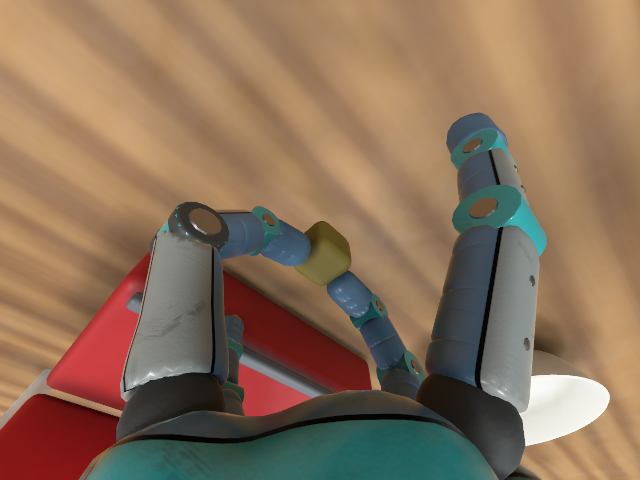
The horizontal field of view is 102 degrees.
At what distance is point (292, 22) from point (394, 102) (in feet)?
0.196

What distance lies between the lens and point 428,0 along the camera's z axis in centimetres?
11.1

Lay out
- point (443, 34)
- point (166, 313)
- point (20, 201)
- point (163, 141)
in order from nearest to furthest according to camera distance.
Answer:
point (166, 313) < point (443, 34) < point (163, 141) < point (20, 201)

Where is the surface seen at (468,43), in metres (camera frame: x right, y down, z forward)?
(0.069, -0.091, 0.119)

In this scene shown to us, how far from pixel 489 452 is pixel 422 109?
142mm

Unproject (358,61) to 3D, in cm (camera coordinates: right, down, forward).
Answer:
(1.8, -8.5, 12.3)

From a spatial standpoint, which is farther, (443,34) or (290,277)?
(290,277)

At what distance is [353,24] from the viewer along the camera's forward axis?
0.378 feet

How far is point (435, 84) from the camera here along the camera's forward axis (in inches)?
5.04

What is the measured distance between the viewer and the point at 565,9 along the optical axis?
11.2cm

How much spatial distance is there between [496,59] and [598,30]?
4.3cm

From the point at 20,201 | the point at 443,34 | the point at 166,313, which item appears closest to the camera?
the point at 166,313

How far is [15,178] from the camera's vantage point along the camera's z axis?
6.14 inches

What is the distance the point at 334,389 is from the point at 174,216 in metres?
0.193

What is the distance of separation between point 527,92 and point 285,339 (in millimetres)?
208

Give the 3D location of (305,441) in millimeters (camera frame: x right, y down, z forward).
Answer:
(-2, 22, 28)

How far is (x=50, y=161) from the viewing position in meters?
0.150

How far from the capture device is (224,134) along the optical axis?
14.2cm

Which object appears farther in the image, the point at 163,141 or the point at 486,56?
the point at 163,141

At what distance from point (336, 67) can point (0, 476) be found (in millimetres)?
309

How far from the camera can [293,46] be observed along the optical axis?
0.393 ft

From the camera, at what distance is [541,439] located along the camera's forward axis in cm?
26.6

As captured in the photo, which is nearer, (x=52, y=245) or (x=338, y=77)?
(x=338, y=77)
